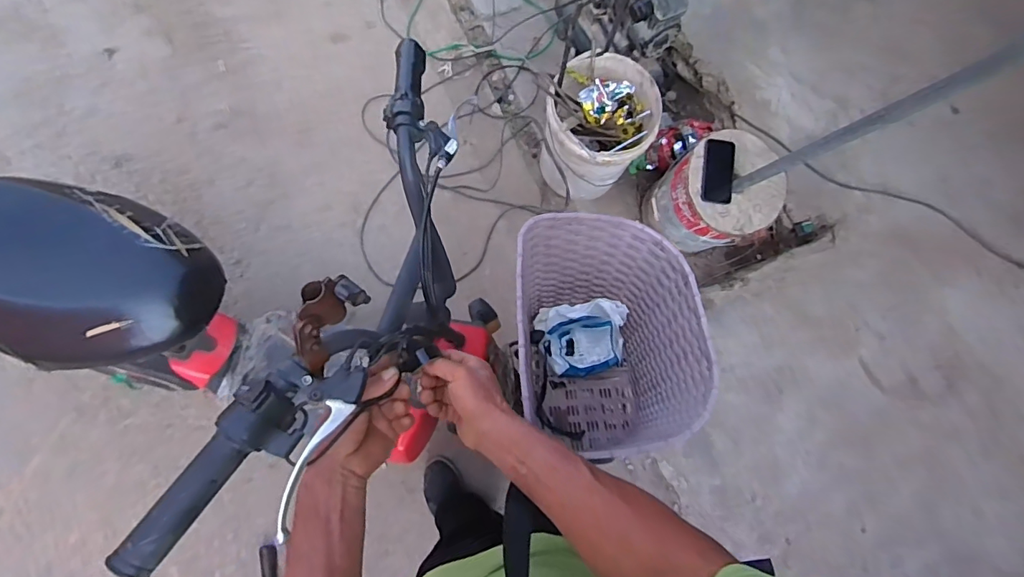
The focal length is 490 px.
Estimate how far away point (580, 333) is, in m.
0.845
